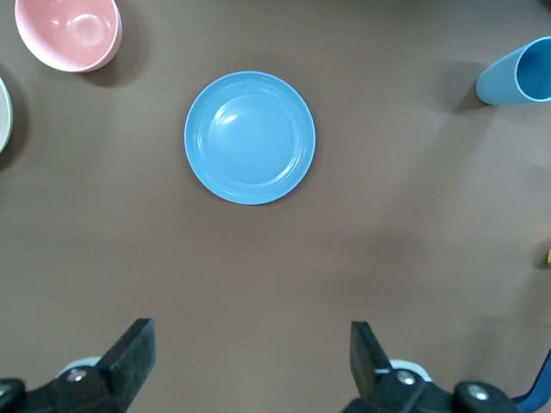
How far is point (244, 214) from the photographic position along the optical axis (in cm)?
54.6

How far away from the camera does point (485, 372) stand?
601 mm

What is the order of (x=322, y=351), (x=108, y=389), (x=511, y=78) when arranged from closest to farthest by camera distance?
(x=108, y=389) < (x=511, y=78) < (x=322, y=351)

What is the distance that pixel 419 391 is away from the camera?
0.097 m

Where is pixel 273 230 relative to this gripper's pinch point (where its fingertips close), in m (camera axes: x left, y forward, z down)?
(-0.004, 0.387, -0.023)

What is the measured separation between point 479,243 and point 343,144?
28.9 centimetres

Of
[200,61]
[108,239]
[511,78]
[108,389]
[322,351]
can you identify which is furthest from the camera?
[322,351]

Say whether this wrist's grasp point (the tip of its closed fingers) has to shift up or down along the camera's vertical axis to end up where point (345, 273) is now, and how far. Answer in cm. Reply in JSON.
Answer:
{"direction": "down", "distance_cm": 5.1}

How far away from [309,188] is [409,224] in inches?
7.02

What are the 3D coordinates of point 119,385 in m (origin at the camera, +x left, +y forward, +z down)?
(0.056, 0.116, 0.062)

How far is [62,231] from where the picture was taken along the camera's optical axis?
545mm

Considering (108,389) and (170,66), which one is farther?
(170,66)

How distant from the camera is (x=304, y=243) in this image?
55.5 centimetres

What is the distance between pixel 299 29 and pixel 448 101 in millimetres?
259

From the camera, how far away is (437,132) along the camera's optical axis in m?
0.531

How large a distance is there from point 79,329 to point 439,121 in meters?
0.697

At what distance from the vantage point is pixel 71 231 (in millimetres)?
545

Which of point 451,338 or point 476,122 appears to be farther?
point 451,338

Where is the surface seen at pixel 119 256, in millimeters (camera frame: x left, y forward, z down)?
(265, 554, 82)

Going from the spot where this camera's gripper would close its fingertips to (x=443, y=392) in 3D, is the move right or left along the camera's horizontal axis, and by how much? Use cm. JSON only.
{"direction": "right", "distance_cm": 6.3}

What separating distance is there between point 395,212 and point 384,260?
8.2 cm

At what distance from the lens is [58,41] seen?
487 mm

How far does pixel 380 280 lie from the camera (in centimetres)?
56.8

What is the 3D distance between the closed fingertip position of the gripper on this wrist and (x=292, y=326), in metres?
0.441

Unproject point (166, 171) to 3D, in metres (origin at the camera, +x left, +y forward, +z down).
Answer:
(0.178, 0.533, -0.058)

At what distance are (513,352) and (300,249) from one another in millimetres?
433

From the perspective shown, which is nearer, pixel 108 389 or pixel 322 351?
pixel 108 389
